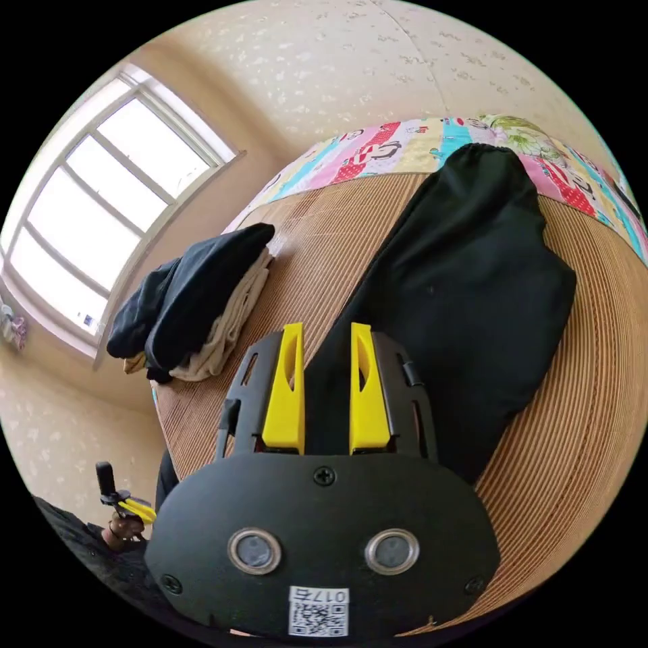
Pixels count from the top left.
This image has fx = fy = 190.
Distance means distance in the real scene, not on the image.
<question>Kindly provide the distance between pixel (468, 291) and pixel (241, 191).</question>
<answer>160.8 centimetres.</answer>
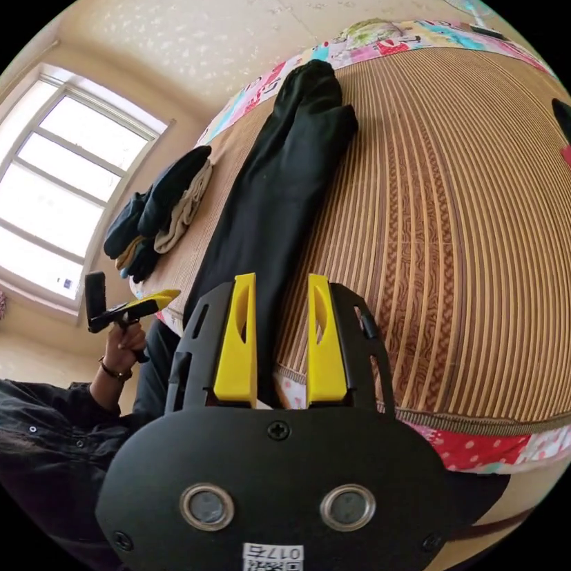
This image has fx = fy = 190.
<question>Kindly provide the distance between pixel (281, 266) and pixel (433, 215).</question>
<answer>16.4 centimetres.</answer>
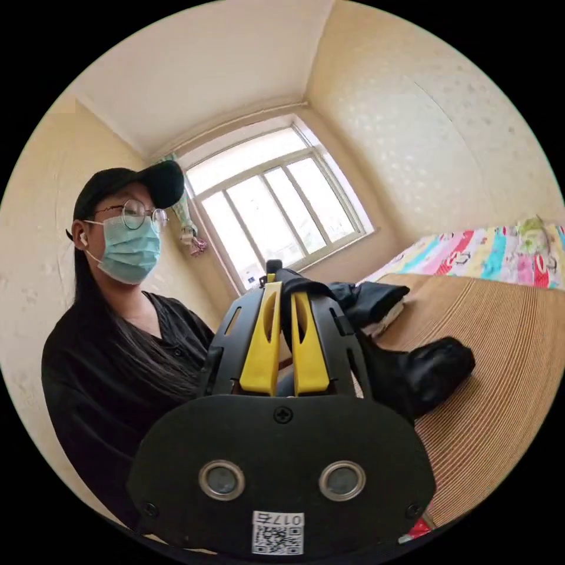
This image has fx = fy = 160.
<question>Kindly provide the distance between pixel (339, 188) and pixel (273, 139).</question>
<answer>117.2 centimetres.</answer>
